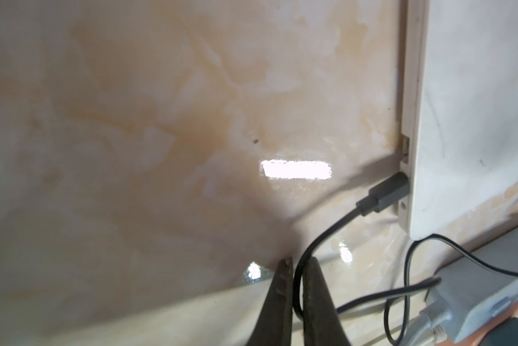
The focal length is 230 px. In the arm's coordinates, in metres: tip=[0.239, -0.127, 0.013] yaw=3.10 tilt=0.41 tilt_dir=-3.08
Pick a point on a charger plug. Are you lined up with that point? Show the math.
Charger plug: pixel (385, 194)
Where the gripper would land: (291, 269)
Offset right in the picture ≈ 0.034 m
Offset up in the picture ≈ 0.033 m
Picture right, in the arm's axes = (cos(yaw), sin(yaw)) = (cos(3.10), sin(3.10)) = (-0.999, 0.042)
Picture up, in the arm's axes = (-sin(yaw), cos(yaw)) = (-0.042, -0.999)
Move = offset right × picture right + offset up × picture up = 0.034 × (-0.999, 0.042) + 0.033 × (-0.042, -0.999) = (-0.035, -0.032) m
New position = tip + move = (0.239, -0.127) + (-0.035, -0.032) = (0.204, -0.159) m
Length of the move = √((-0.035)² + (-0.032)²) = 0.047 m
Lined up (within 0.02 m)? 0.047 ≥ 0.02, so no
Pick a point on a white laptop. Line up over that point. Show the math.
White laptop: pixel (515, 87)
Where the gripper would land: (291, 269)
Offset right in the picture ≈ 0.085 m
Offset up in the picture ≈ 0.068 m
Picture right, in the arm's axes = (cos(yaw), sin(yaw)) = (cos(3.10), sin(3.10)) = (-0.999, 0.042)
Picture up, in the arm's axes = (-sin(yaw), cos(yaw)) = (-0.042, -0.999)
Move = offset right × picture right + offset up × picture up = 0.085 × (-0.999, 0.042) + 0.068 × (-0.042, -0.999) = (-0.088, -0.064) m
New position = tip + move = (0.239, -0.127) + (-0.088, -0.064) = (0.151, -0.191) m
Length of the move = √((-0.088)² + (-0.064)²) = 0.109 m
Lined up before moving (within 0.02 m)? 0.109 ≥ 0.02, so no
